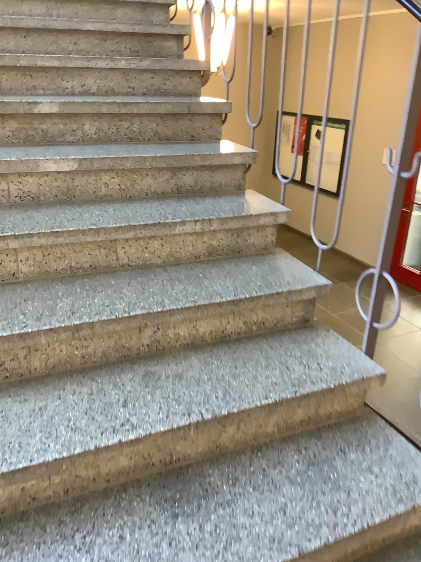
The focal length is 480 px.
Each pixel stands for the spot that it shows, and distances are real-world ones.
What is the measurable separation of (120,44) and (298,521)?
223 cm

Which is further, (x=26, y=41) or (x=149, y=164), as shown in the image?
(x=26, y=41)

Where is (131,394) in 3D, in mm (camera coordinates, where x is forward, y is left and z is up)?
(1265, 210, -300)

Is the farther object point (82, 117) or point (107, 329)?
point (82, 117)

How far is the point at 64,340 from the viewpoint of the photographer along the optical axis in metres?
1.30

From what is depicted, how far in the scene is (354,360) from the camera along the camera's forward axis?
4.69 ft

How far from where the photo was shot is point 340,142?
148cm

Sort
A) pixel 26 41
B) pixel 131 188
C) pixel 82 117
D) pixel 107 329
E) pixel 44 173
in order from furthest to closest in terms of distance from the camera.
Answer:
pixel 26 41 → pixel 82 117 → pixel 131 188 → pixel 44 173 → pixel 107 329

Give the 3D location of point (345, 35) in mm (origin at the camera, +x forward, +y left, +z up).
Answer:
(1408, -402, 732)

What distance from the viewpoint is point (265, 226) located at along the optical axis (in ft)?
5.75

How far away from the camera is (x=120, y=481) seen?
3.93ft

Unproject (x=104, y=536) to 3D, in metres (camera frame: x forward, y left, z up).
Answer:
(1.06, 0.23, -0.56)

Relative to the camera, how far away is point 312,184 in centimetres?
163

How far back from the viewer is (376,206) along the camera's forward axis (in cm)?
139

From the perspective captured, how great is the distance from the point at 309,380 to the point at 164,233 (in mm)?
673

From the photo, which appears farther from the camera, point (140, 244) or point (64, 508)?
point (140, 244)

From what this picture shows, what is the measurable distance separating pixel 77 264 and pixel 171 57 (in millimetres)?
1320

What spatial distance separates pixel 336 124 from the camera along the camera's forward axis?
58.5 inches

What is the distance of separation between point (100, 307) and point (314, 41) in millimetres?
1066

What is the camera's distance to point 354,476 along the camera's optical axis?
1.25 metres

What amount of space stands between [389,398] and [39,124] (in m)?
3.42

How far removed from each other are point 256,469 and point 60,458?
503 mm

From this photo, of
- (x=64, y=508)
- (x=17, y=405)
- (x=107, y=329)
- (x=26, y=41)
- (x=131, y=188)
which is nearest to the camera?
(x=64, y=508)
